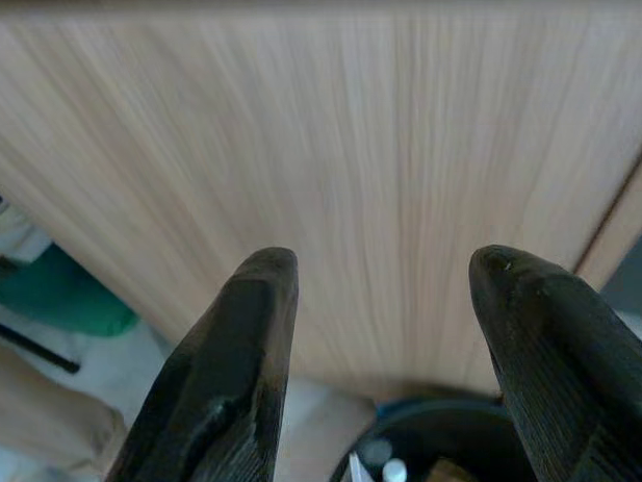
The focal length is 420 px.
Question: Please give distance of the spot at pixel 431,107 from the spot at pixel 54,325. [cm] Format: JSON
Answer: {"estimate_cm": 98.4}

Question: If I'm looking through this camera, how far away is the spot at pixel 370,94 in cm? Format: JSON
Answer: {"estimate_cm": 20.1}

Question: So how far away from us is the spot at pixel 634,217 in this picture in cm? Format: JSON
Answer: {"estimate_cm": 21.9}

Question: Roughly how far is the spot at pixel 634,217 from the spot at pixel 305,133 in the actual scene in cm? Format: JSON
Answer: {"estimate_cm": 18.1}

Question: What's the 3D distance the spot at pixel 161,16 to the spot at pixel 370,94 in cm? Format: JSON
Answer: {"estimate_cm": 10.4}

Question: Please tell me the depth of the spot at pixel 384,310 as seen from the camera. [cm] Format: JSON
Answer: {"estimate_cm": 40.9}

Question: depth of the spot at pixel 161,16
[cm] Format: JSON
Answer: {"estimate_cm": 19.4}

